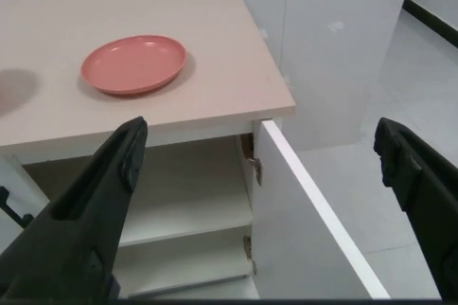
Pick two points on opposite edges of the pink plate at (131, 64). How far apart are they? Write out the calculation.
Real size ≈ 16.6 cm
Edges: (81, 73), (186, 56)
Apparent size = √((186 − 81)² + (73 − 56)²) = 106 px
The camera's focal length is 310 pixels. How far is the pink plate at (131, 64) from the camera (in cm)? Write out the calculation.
Depth = focal length × real size ÷ apparent size = 310 × 16.6 ÷ 106 = 48.5 cm
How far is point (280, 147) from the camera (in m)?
0.410
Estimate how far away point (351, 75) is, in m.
1.192
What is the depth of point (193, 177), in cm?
78.4
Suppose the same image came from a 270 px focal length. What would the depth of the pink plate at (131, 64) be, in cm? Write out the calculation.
Depth = focal length × real size ÷ apparent size = 270 × 16.6 ÷ 106 = 42.3 cm
